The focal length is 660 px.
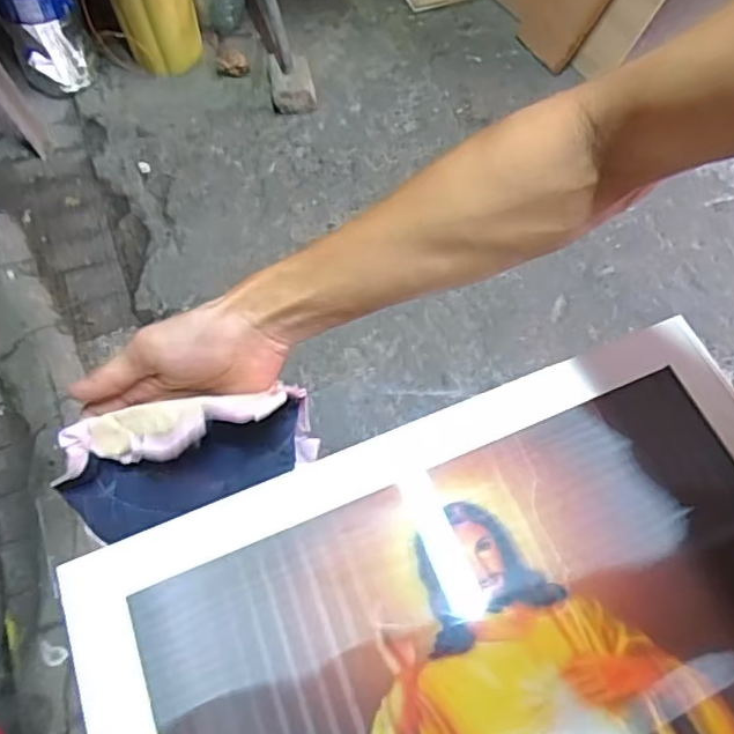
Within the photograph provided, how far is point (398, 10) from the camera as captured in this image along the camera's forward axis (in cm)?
184.5

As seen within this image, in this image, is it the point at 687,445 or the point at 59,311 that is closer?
the point at 687,445

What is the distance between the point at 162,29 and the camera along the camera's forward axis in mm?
1597

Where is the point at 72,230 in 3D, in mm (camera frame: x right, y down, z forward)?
(-625, -292, 1450)

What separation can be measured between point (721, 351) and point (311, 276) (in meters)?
1.174

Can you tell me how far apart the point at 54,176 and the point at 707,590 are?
150.9 cm

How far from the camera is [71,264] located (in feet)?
4.584

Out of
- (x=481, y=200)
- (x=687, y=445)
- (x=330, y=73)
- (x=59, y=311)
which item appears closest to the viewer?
(x=481, y=200)

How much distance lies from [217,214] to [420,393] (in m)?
0.601

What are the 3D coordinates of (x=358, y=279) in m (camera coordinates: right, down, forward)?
(-0.004, -0.051, 0.384)

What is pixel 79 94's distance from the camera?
1.660 metres

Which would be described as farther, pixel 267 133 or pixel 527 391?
pixel 267 133

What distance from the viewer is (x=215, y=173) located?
5.032ft

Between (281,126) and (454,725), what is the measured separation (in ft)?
4.980

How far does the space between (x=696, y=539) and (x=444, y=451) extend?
15.09 inches

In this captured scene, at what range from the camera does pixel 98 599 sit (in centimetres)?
38.5

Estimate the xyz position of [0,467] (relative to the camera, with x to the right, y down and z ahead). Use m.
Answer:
(-0.647, 0.177, 1.225)

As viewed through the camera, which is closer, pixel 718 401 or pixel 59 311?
pixel 718 401

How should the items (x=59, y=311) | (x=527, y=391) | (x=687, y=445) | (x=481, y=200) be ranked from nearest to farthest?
(x=481, y=200)
(x=527, y=391)
(x=687, y=445)
(x=59, y=311)

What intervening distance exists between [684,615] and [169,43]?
1641 mm

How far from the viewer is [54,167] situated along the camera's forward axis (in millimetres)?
1538

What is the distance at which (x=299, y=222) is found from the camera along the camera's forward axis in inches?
56.15

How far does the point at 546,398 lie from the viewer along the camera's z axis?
16.88 inches
